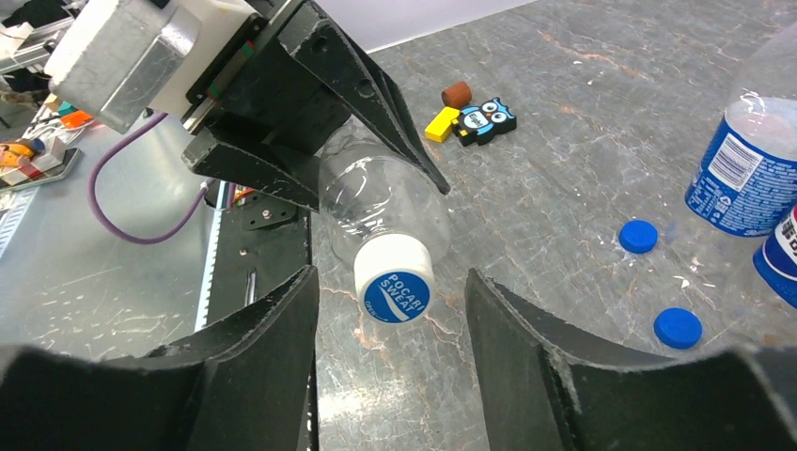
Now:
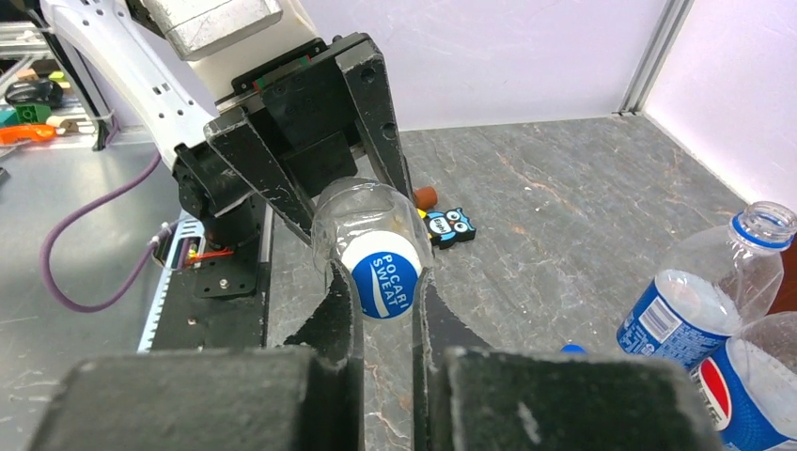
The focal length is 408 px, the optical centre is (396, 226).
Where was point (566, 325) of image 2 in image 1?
[628, 202]
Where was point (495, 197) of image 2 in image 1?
[539, 80]
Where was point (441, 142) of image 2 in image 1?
[473, 34]
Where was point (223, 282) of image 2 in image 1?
[265, 212]
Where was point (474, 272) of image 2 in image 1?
[518, 163]
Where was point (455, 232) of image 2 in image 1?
[492, 123]
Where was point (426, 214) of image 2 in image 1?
[459, 112]
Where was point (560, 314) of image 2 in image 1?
[621, 191]
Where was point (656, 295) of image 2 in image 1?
[727, 133]
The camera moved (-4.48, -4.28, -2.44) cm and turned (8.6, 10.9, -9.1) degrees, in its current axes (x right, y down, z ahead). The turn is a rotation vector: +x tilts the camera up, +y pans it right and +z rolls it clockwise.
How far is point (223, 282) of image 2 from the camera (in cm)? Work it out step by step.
Same point in image 1: (265, 212)
Lens distortion: small
With the camera's turn undone = (265, 212) rotated by (-8.6, -10.9, 9.1) degrees = (172, 246)
Disparity in x = 172 - 223 = -51 px
Pixels from centre = 172 - 396 = -224 px
Depth = (focal length * move right - pixels from centre * move ahead) / disparity = (408 * (-4.48) - (-224) * (-2.44)) / (-51) = (-1827.84 - 546.56) / (-51) = -2374.4 / (-51) = 46.6 cm
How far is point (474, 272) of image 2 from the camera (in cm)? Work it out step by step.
Same point in image 1: (518, 163)
Lens distortion: small
With the camera's turn undone = (518, 163) rotated by (-8.6, -10.9, 9.1) degrees = (440, 239)
Disparity in x = 440 - 474 = -34 px
Pixels from centre = 440 - 396 = 44 px
Depth = (focal length * move right - pixels from centre * move ahead) / disparity = (408 * (-4.48) - 44 * (-2.44)) / (-34) = (-1827.84 - (-107.36)) / (-34) = -1720.48 / (-34) = 50.6 cm
